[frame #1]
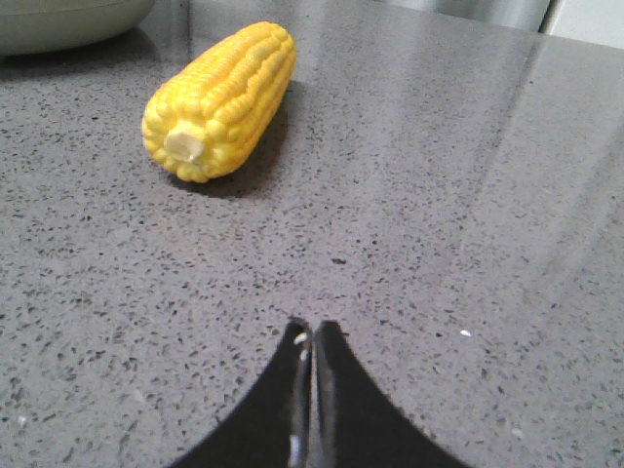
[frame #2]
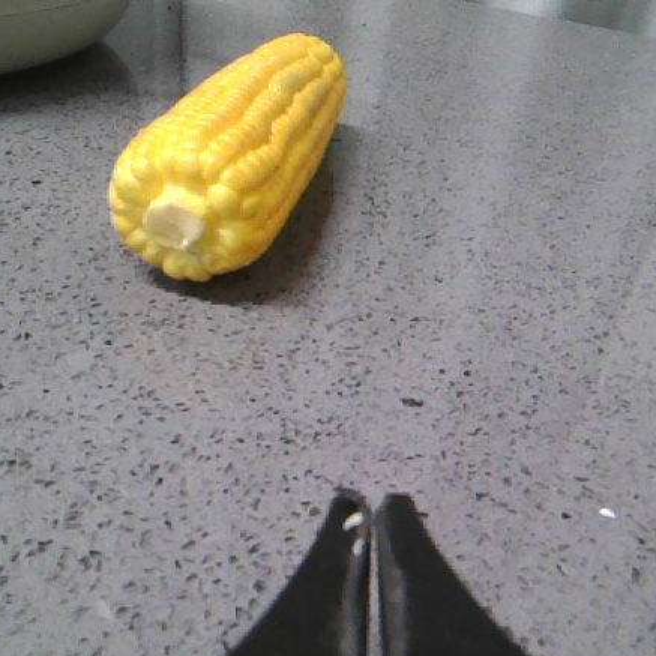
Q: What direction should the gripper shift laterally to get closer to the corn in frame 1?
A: left
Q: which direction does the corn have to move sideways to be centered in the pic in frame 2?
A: right
